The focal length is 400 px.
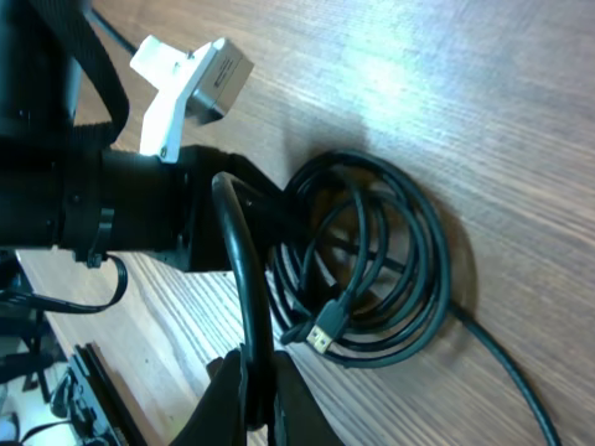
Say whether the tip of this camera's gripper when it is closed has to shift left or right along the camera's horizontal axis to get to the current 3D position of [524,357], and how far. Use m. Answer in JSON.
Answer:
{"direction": "right", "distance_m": 0.121}

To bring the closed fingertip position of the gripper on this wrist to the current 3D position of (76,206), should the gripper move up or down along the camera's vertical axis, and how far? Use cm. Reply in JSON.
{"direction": "up", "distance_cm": 4.2}

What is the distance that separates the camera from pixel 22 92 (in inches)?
5.72

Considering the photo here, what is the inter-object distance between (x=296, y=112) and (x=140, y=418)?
13.25 inches

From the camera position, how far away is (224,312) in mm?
333

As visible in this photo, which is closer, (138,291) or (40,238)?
(40,238)

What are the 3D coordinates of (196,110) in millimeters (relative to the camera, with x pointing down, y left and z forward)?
(-63, 57, 220)

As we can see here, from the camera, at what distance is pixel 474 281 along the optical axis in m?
0.22

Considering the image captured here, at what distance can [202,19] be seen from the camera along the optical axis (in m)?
0.38

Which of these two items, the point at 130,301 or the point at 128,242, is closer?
the point at 128,242

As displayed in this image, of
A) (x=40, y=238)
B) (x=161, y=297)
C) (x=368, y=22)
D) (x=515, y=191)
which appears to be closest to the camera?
(x=40, y=238)

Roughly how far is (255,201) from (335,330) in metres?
0.09

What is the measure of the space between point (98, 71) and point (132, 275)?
0.31m

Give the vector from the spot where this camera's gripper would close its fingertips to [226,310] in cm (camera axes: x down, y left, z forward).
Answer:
(3.8, 5.1, 23.8)

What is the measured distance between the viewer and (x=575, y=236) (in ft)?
0.66

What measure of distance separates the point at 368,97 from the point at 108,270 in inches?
13.81

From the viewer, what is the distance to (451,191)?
23.4 centimetres

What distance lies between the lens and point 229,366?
0.08 m

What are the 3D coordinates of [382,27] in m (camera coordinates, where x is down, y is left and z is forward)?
(-0.127, -0.054, 0.266)

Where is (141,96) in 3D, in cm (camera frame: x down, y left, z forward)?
(-14.1, 17.3, 43.1)

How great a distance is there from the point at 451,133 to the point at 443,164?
18 millimetres

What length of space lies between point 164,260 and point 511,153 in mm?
194

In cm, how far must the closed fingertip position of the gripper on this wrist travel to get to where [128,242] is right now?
12.9

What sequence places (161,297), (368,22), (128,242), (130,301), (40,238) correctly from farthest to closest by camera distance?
1. (130,301)
2. (161,297)
3. (368,22)
4. (128,242)
5. (40,238)

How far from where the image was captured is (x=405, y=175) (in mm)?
244

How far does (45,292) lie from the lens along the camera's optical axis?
0.56 metres
